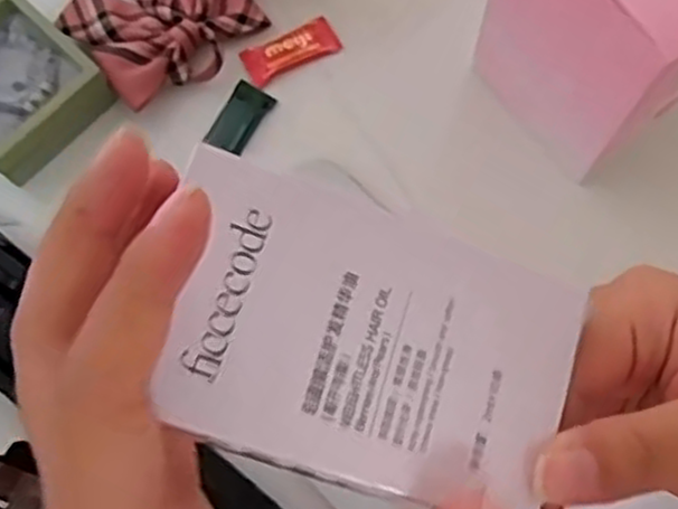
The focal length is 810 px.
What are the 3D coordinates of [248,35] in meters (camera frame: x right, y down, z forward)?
(-0.062, -0.151, 0.565)

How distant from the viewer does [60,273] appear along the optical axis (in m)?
0.17

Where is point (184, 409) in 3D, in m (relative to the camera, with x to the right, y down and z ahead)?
(-0.032, 0.032, 0.167)

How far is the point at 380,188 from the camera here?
53.9cm

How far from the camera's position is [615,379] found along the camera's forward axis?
19.9cm

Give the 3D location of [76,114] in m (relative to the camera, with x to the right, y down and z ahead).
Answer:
(-0.172, -0.092, 0.545)

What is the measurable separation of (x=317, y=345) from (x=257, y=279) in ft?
0.06

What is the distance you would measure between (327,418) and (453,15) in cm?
45.4

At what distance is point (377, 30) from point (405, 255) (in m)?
0.42

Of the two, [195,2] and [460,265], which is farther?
[195,2]

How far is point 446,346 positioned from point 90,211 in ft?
0.27

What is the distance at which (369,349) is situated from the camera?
0.596 feet

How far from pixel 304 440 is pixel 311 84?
0.42 meters

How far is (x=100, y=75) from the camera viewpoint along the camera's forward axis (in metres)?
0.54

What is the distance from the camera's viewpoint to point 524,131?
1.805 feet

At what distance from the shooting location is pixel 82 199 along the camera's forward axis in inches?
6.66

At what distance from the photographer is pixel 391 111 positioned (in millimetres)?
560

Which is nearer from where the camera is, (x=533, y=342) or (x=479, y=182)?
(x=533, y=342)

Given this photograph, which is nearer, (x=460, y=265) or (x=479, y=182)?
(x=460, y=265)

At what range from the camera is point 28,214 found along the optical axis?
1.788 ft

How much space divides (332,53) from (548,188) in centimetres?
17.7
